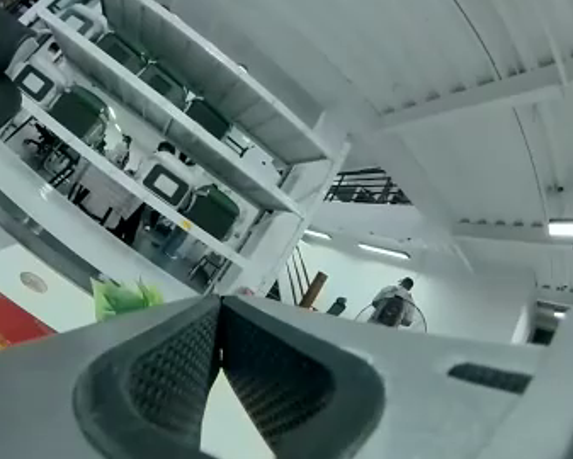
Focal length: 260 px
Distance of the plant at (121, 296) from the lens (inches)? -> 10.4 in.
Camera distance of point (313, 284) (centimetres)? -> Estimated at 463.5 cm.
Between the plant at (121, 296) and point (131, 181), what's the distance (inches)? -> 36.1 in
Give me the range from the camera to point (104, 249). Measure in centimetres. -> Depth: 118.2 cm.
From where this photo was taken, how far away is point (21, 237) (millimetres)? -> 1058 mm, roughly.
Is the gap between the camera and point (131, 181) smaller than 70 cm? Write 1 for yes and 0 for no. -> 0
